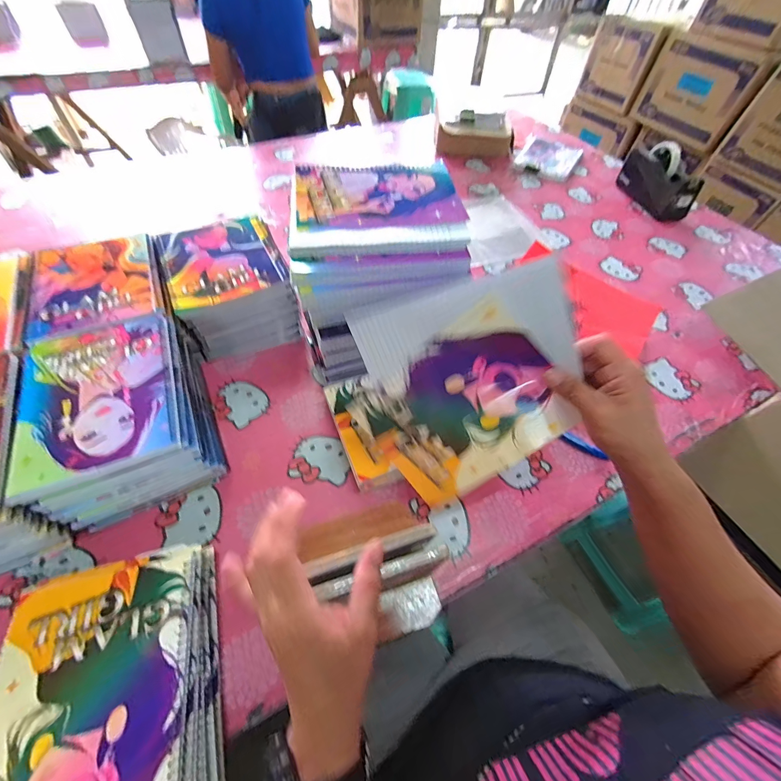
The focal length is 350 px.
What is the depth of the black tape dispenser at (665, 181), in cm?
87.1
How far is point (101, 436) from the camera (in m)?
0.382
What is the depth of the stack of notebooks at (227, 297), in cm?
57.6
